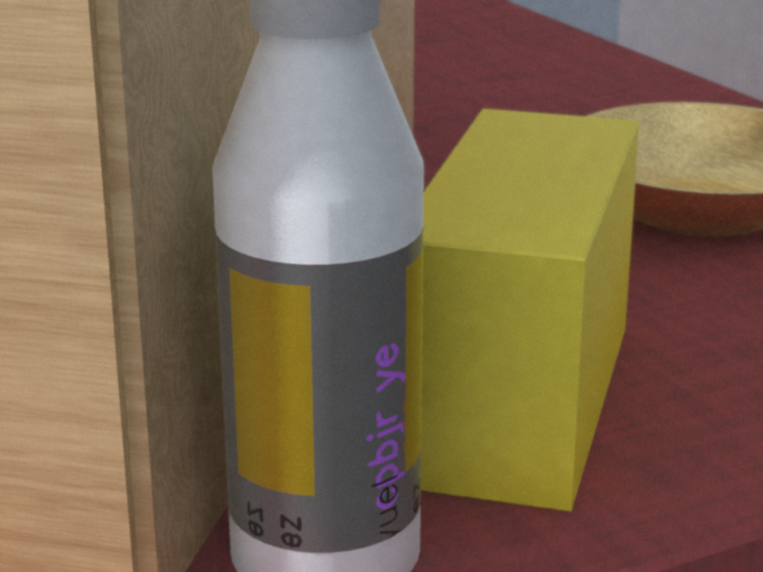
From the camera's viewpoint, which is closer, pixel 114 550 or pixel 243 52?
pixel 114 550

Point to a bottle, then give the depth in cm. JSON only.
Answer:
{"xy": [320, 299], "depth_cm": 36.0}

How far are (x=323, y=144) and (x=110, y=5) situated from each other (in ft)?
0.185

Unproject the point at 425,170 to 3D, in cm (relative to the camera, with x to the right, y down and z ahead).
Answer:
(2.0, -5.2, 69.6)

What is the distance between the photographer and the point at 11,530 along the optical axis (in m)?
0.387

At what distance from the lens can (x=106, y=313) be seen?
0.355 meters

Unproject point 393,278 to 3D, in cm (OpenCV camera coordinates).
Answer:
(0.3, -0.2, 36.5)

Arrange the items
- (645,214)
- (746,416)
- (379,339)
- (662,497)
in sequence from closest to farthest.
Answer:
(379,339) → (662,497) → (746,416) → (645,214)

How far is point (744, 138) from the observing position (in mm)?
678

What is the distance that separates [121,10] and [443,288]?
12.6cm

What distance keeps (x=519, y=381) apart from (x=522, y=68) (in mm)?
454

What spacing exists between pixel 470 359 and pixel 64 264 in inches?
4.77

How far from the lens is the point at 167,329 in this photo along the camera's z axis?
1.235ft

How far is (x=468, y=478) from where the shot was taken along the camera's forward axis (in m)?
0.437

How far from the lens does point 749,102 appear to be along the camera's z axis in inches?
31.14

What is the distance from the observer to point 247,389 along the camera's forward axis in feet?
1.236

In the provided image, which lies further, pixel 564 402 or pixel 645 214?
pixel 645 214

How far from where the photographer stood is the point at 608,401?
494 mm
